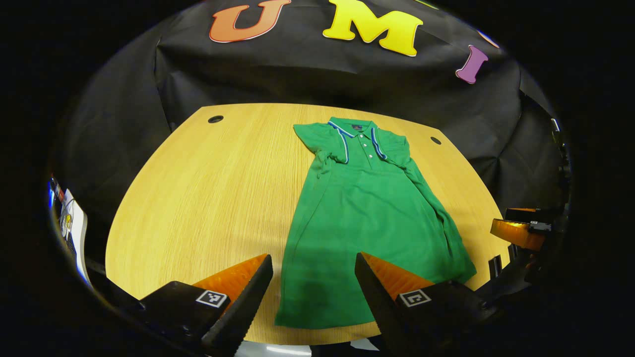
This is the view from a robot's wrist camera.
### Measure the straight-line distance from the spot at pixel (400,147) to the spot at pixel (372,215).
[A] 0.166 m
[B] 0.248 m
B

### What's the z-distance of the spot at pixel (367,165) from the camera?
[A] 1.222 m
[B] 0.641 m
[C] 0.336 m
C

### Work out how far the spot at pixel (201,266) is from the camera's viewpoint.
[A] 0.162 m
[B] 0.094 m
A

